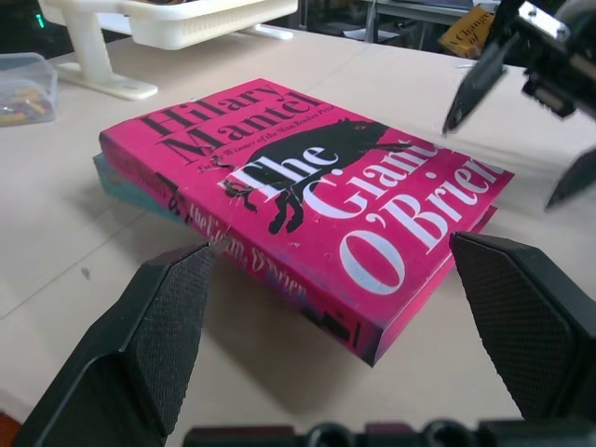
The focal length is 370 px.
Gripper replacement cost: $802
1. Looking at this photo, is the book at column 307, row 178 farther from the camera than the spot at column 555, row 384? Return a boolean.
true
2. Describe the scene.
A bright pink book, The Giant, O'Brien by Hilary Mantel, lies on a pale tabletop on top of something teal. Black gripper fingers reach in from the bottom, and another dark mechanical part is at the upper right. A white plastic tray on a stand and a small clear container sit toward the back left.
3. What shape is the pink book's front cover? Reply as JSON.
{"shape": "rectangle"}
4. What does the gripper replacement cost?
$802
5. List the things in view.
A pink book on a teal item, a white tray on a stand, a clear plastic container, black gripper fingers, a dark mechanical part and a pale table.
